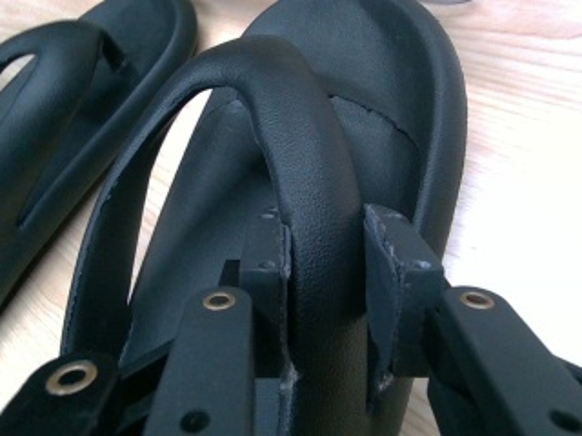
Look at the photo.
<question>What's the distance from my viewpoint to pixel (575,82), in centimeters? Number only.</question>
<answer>15.9</answer>
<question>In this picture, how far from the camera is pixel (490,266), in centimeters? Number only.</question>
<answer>14.7</answer>
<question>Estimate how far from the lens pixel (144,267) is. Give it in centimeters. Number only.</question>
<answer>17.8</answer>
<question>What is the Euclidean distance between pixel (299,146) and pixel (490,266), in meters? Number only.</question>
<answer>0.097</answer>
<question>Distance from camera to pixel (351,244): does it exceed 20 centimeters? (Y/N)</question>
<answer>N</answer>
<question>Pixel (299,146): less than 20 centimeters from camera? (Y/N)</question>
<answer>Y</answer>
